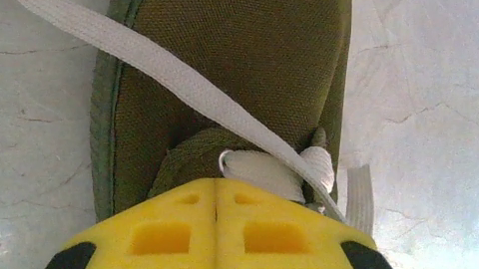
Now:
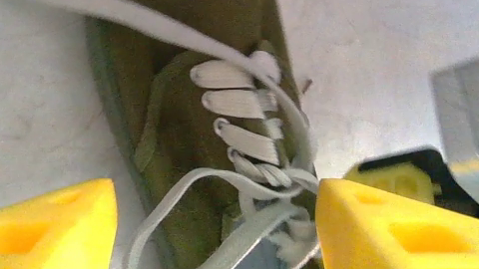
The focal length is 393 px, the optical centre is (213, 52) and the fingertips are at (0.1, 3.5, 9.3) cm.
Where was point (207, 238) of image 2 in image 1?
out of view
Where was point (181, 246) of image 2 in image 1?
out of view
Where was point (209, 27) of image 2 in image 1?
[257, 102]
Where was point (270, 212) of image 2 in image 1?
out of view
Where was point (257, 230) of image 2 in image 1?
out of view
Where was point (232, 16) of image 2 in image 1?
[290, 93]
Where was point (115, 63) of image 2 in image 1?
[121, 123]
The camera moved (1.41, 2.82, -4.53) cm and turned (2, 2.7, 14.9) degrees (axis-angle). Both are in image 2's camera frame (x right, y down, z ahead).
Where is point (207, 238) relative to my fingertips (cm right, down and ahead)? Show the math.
In image 1: out of view, so can't triangulate
Estimated depth ≈ 16.8 cm
Right of the camera = (x − centre x) × depth ÷ focal length = (207 − 213) × 16.8 ÷ 393 = -0.3 cm
Down from the camera = (y − centre y) × depth ÷ focal length = (238 − 52) × 16.8 ÷ 393 = 8.0 cm
From the fingertips = (right, down, depth) − fingertips = (-0.3, 8.0, 16.8) − (0.1, 3.5, 9.3) = (-0.4, 4.5, 7.5) cm
If I closed now, would that point be between the fingertips? no
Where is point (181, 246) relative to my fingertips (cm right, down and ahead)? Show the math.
In image 1: out of view, so can't triangulate
Estimated depth ≈ 16.7 cm
Right of the camera = (x − centre x) × depth ÷ focal length = (181 − 213) × 16.7 ÷ 393 = -1.4 cm
Down from the camera = (y − centre y) × depth ÷ focal length = (246 − 52) × 16.7 ÷ 393 = 8.2 cm
From the fingertips = (right, down, depth) − fingertips = (-1.4, 8.2, 16.7) − (0.1, 3.5, 9.3) = (-1.5, 4.7, 7.4) cm
If I closed now, would that point be between the fingertips? no
